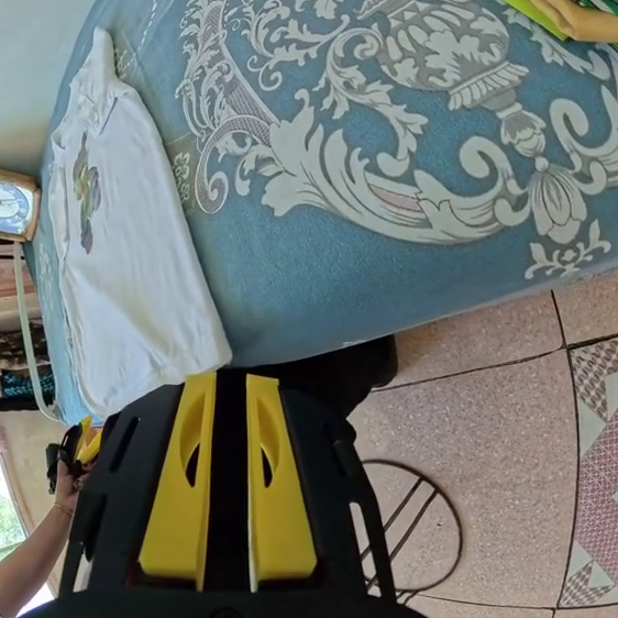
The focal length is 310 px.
> Pixel x=92, y=172 vs pixel x=221, y=227: how much deeper into the scene is the first (m)? Digits only.
0.227
> Which one's nearer, pixel x=442, y=272 or pixel x=86, y=178?
pixel x=442, y=272
> Pixel x=250, y=235 or pixel x=92, y=139, which one's closer?
pixel x=250, y=235
> What distance separates pixel x=264, y=228 from pixel x=250, y=235 (m)? Digits only.
0.016
> How far away does pixel x=264, y=228 sit from the point where this was shot (m)? Digits only.
0.228
